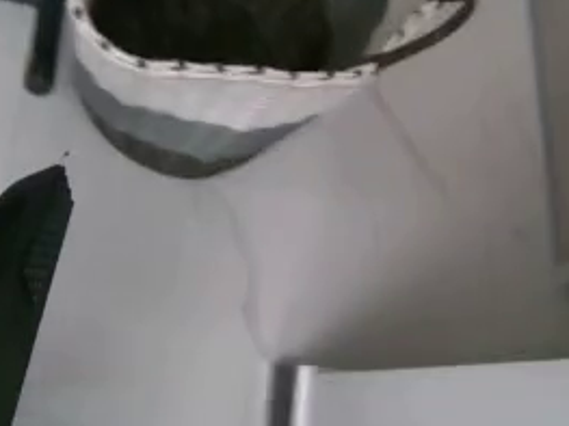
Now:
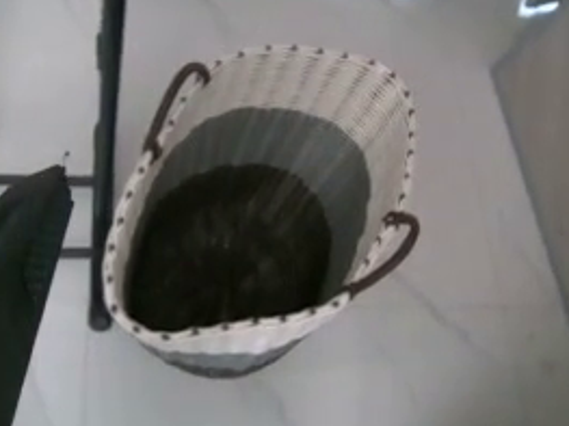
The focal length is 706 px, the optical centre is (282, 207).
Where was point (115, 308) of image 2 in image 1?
[79, 13]
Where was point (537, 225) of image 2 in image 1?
[535, 89]
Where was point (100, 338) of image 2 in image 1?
[37, 104]
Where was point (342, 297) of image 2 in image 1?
[366, 67]
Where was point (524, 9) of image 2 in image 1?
out of view
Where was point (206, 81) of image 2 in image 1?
out of view
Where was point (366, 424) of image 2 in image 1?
[324, 258]
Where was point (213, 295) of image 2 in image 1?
hidden
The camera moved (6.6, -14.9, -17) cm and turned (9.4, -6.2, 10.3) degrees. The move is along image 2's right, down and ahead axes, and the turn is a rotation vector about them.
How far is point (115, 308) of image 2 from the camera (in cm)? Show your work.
Match in image 1: (79, 13)
Lens distortion: small
Without the rotation = (79, 13) rotated by (-9.4, 6.2, -10.3) degrees = (144, 166)
Shift in y = 166 - 308 = -142 px
Pixels from centre = 166 - 207 = -41 px
Depth = (focal length * move down - pixels from centre * move ahead) / shift = (706 * (-14.9) - (-41) * (-17)) / (-142) = (-10519.4 - 697) / (-142) = -11216.4 / (-142) = 79.0 cm
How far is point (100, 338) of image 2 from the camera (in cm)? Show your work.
Match in image 1: (37, 104)
Lens distortion: small
Without the rotation = (37, 104) rotated by (-9.4, 6.2, -10.3) degrees = (117, 258)
Shift in y = 258 - 338 = -80 px
Pixels from centre = 258 - 207 = 51 px
Depth = (focal length * move down - pixels from centre * move ahead) / shift = (706 * (-14.9) - 51 * (-17)) / (-80) = (-10519.4 - (-867)) / (-80) = -9652.4 / (-80) = 120.7 cm
